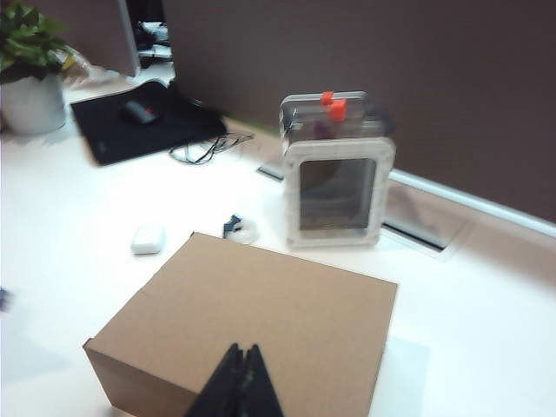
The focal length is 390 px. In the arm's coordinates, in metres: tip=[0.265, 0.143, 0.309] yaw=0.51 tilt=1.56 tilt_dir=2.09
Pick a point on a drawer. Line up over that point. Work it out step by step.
Drawer: pixel (337, 169)
Going straight down, the gripper lands: below the image
Offset right in the image: about 0.071 m
Offset up in the image: about 0.395 m
Image right, in the arm's axes = (cos(yaw), sin(yaw)) = (cos(0.51), sin(0.51)) = (0.873, 0.488)
Image up, in the arm's axes = (-sin(yaw), cos(yaw)) = (-0.488, 0.873)
Move = offset right * image right + offset up * image up = 0.071 * (0.873, 0.488) + 0.395 * (-0.488, 0.873) = (-0.131, 0.379) m
New position = tip + move = (0.265, 0.143) + (-0.131, 0.379) = (0.134, 0.522) m
Length of the move = sqrt((-0.131)^2 + 0.379^2) = 0.401 m
Lined up to begin with (within 0.02 m)? 0.401 >= 0.02, so no
